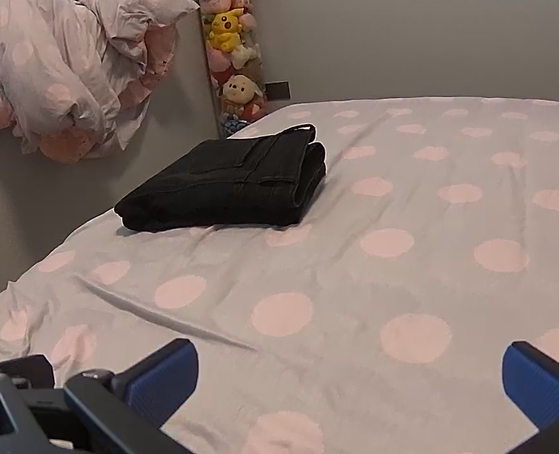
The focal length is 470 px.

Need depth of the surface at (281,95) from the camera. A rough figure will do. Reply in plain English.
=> Roughly 2.4m.
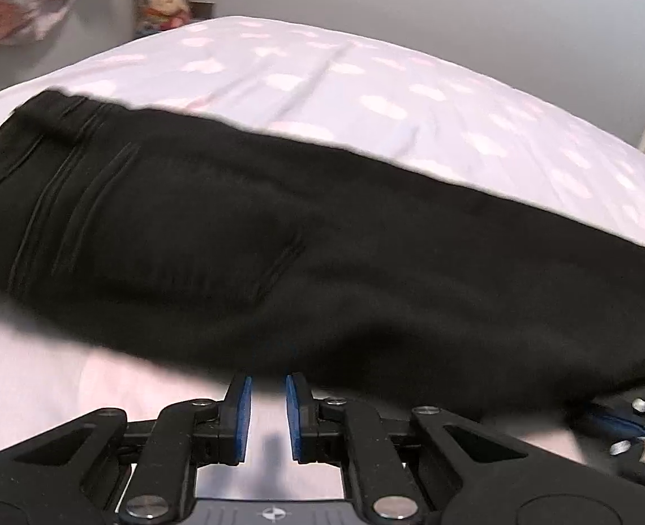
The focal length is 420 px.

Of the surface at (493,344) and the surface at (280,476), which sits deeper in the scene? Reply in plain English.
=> The surface at (493,344) is further.
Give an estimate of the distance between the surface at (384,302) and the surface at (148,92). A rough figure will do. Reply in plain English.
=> Looks like 0.4m.
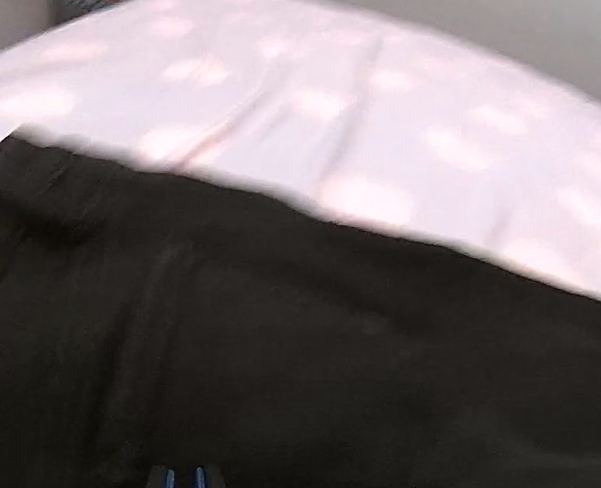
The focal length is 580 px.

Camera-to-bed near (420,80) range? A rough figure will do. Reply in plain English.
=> Its depth is about 0.7m.
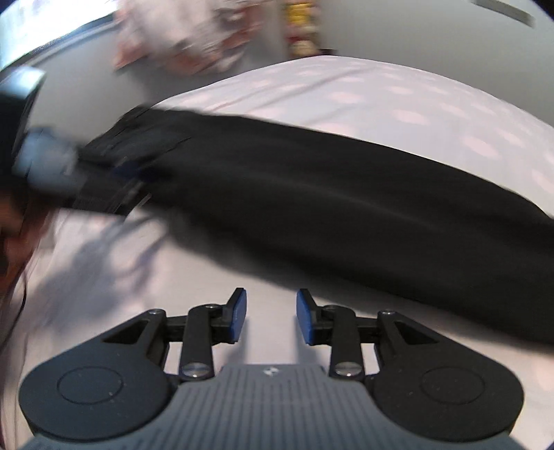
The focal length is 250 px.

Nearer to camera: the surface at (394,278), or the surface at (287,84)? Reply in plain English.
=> The surface at (394,278), it seems.
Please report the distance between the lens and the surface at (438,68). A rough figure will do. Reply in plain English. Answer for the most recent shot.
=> I'd say 1.2m.
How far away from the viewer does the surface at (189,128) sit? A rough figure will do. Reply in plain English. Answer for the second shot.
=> The depth is 0.3m.
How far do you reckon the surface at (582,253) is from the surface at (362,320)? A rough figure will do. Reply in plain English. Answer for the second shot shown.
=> Approximately 0.3m.
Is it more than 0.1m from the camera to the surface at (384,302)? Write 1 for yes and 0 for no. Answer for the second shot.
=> 1
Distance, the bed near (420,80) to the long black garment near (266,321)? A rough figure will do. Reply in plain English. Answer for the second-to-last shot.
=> Best guess: 0.6m.
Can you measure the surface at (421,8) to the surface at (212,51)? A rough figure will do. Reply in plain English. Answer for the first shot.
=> ~1.0m
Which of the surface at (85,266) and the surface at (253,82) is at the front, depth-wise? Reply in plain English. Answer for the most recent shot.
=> It's the surface at (85,266).
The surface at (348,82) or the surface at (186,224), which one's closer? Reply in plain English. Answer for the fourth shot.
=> It looks like the surface at (186,224) is nearer.
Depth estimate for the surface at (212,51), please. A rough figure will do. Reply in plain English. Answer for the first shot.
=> Estimated at 2.2m.
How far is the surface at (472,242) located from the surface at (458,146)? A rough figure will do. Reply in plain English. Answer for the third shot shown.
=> I get 0.2m.
